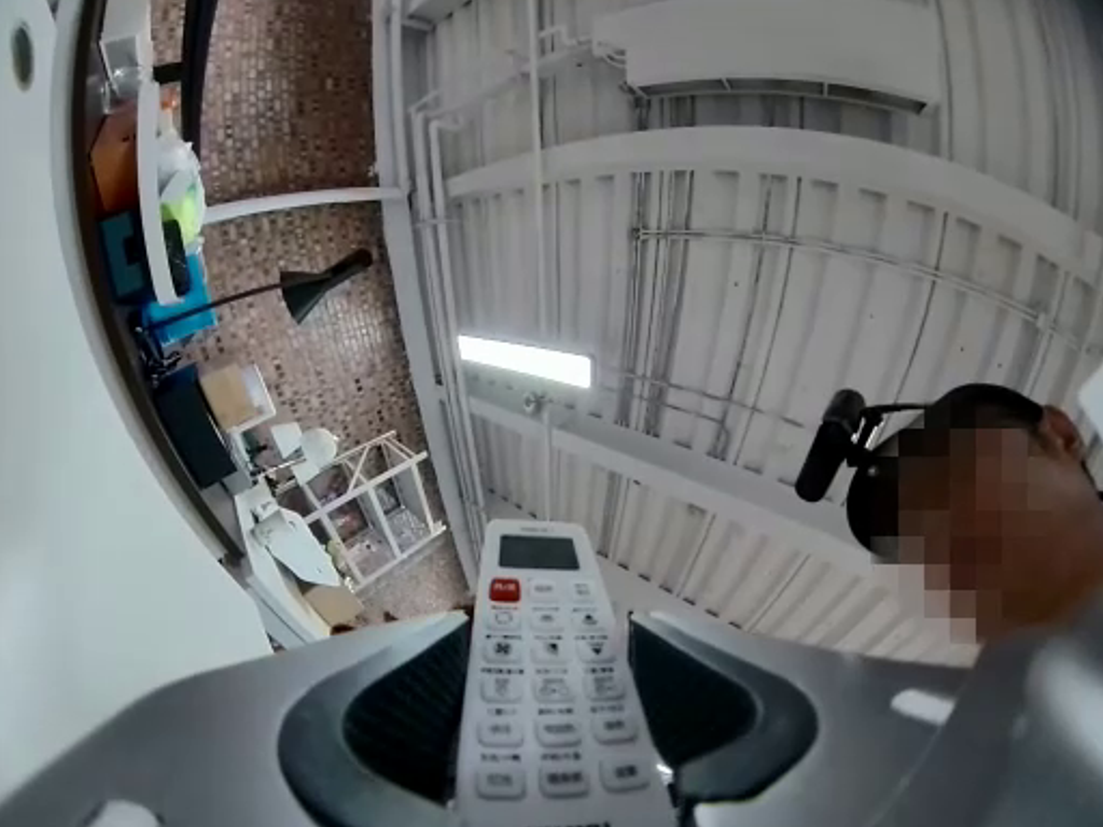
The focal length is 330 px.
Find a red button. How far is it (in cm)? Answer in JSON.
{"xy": [503, 591], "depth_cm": 11.2}
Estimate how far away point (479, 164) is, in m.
2.138
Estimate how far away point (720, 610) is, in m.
2.670
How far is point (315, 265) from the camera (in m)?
2.048
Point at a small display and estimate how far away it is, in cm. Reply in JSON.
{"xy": [537, 556], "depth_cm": 12.5}
